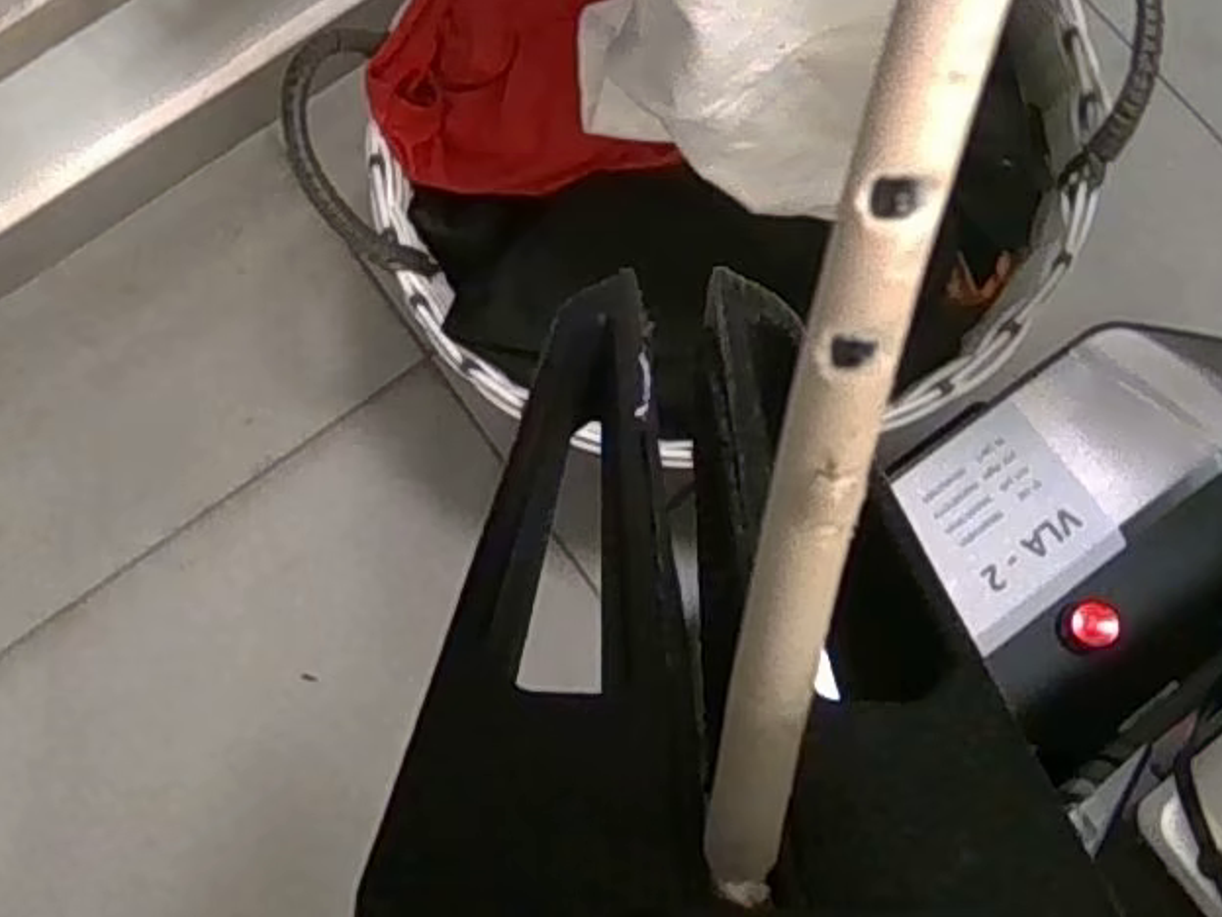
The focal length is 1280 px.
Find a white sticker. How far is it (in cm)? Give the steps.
Position in the image: (1013, 526)
Edge pixels: (938, 447), (1056, 596)
Span in the image = sqrt((1056 - 938)^2 + (596 - 447)^2) = 190 px
Physical span ≈ 9.8 cm
Depth = focal length * physical span / span in the image = 1280 * 9.8 / 190 = 66.0 cm
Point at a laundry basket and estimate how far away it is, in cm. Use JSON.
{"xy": [1048, 51], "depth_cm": 65.8}
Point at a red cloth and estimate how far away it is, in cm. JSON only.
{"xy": [472, 85], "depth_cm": 65.0}
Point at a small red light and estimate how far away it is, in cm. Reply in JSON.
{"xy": [1091, 629], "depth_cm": 66.4}
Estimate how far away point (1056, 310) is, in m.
0.963
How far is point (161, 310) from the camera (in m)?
0.991
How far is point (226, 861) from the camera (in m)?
0.895
